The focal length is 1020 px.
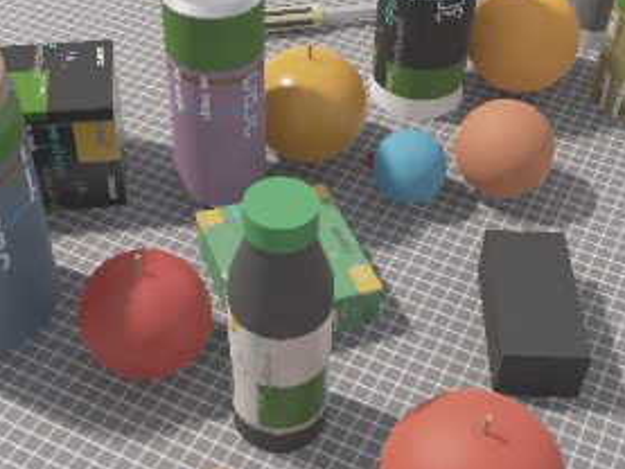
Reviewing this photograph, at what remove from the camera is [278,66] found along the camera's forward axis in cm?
59.2

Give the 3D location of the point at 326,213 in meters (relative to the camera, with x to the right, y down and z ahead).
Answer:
(0.007, -0.011, 0.555)

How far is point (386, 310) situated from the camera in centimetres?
54.1

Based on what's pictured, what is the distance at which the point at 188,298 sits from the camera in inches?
18.69

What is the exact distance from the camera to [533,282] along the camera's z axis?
0.52 m

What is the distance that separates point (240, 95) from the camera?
0.54 metres

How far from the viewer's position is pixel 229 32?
1.669ft

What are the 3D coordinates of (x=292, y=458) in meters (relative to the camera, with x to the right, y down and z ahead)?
(-0.010, 0.105, 0.472)

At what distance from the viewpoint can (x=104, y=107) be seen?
54.3cm

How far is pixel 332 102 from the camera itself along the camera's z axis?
0.58 metres

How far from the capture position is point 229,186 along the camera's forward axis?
578mm
